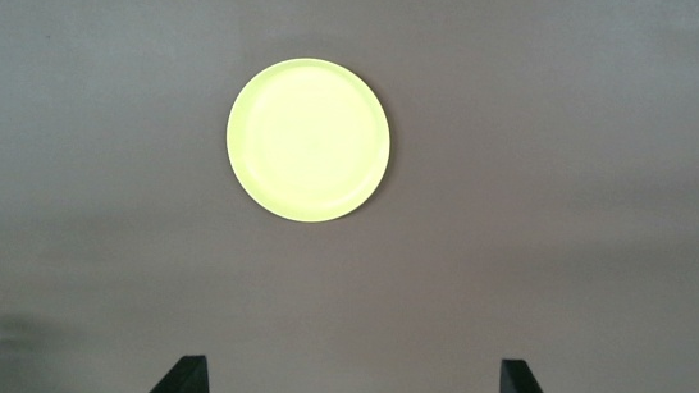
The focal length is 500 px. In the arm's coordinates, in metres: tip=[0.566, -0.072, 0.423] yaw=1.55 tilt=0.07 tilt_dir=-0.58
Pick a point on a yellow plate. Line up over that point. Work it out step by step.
Yellow plate: pixel (307, 128)
Spot straight below the gripper: (392, 179)
Error right in the picture ≈ -0.097 m
Error up in the picture ≈ 0.060 m
Picture right, in the arm's axes = (cos(yaw), sin(yaw)) = (cos(1.55), sin(1.55)) = (0.021, 1.000)
Picture up, in the arm's axes = (-sin(yaw), cos(yaw)) = (-1.000, 0.021)
Move = error right × picture right + error up × picture up = -0.097 × (0.021, 1.000) + 0.060 × (-1.000, 0.021) = (-0.062, -0.096) m
Goal = tip + move = (0.566, -0.072) + (-0.062, -0.096) = (0.504, -0.168) m
Distance to move = √((-0.062)² + (-0.096)²) = 0.114 m
Lined up to begin with (within 0.02 m)? 0.114 ≥ 0.02, so no
